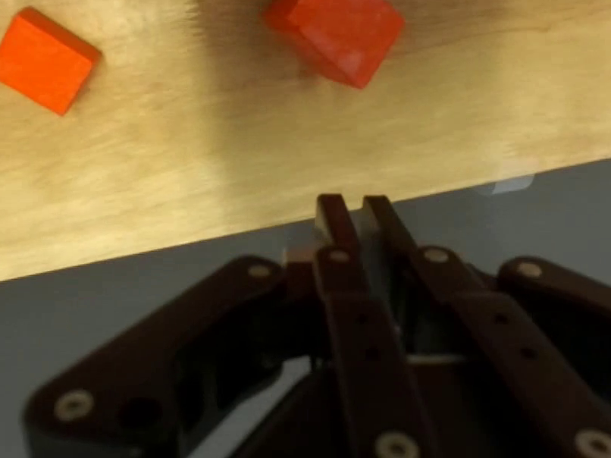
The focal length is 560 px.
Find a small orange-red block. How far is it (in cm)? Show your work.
Location: (42, 62)
Opposite edges: (22, 93), (63, 27)
Size in pixels = √((63 - 22)² + (93 - 27)²) = 78 px
Real size ≈ 3.0 cm
Distance from the camera = focal length × real size / size in pixels = 560 × 3.0 / 78 = 21.5 cm
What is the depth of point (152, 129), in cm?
25.0
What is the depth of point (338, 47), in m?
0.199
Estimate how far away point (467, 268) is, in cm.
12.6
